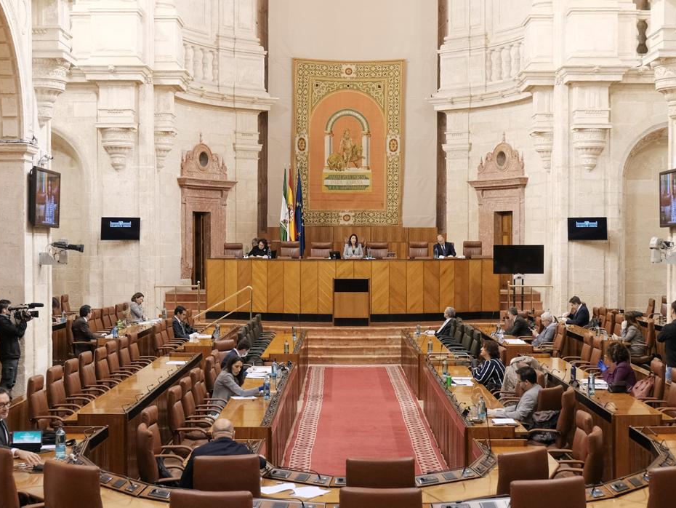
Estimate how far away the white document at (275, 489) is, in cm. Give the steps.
Endpoints: (260, 491), (295, 486)
Real size: about 23.3 cm
Size in pixels = sqrt((295 - 260)^2 + (491 - 486)^2) = 35 px
Focal length: about 840 px
Depth = focal length * real size / size in pixels = 840 * 23.3 / 35 = 559.2 cm
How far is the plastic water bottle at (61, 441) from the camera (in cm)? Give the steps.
Endpoints: (60, 426), (60, 460)
Real size: about 24.6 cm
Size in pixels = 460 - 426 = 34 px
Depth = focal length * real size / size in pixels = 840 * 24.6 / 34 = 607.8 cm
